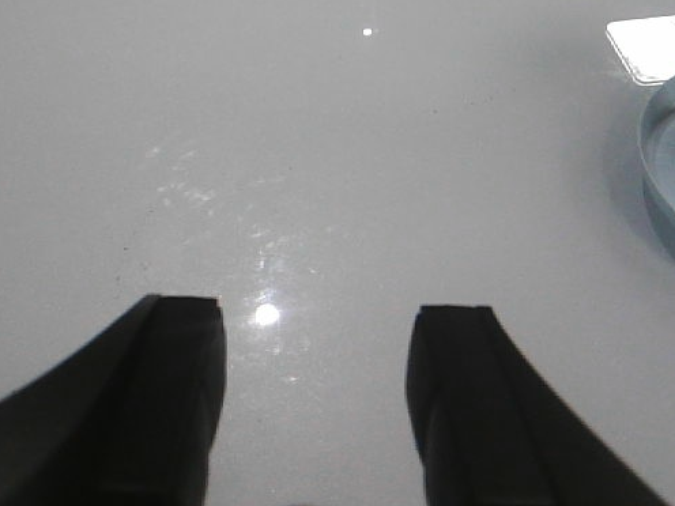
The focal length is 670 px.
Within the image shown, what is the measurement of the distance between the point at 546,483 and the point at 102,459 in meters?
0.051

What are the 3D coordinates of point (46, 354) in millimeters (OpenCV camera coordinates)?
(-151, 52, 350)

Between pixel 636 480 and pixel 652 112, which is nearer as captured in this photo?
pixel 636 480

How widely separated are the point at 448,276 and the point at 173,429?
29.5 centimetres

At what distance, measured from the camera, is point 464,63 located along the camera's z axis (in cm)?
47.3

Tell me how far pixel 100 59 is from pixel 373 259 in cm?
27.5

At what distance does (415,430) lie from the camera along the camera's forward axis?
0.108 m

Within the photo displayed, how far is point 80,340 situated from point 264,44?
261mm

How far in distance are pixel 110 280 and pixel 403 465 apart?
18.7 cm

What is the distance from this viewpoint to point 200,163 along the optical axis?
0.425 meters

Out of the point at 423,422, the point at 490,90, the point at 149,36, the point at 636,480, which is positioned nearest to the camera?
the point at 636,480

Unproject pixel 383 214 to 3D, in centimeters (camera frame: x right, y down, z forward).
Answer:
(2.7, -2.3, 39.6)

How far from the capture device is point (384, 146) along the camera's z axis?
0.429 m

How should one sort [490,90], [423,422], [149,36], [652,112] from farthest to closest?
[149,36], [490,90], [652,112], [423,422]

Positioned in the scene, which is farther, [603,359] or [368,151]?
[368,151]

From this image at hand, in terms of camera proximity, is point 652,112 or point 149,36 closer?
point 652,112

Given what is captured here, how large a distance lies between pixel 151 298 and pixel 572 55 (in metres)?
0.435

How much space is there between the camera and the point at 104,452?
83mm

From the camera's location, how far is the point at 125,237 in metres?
0.393

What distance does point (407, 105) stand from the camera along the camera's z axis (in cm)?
45.0

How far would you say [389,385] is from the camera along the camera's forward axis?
335 millimetres

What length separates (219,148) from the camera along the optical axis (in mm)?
433

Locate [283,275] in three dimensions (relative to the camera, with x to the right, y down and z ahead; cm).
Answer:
(-3.0, 1.2, 37.4)
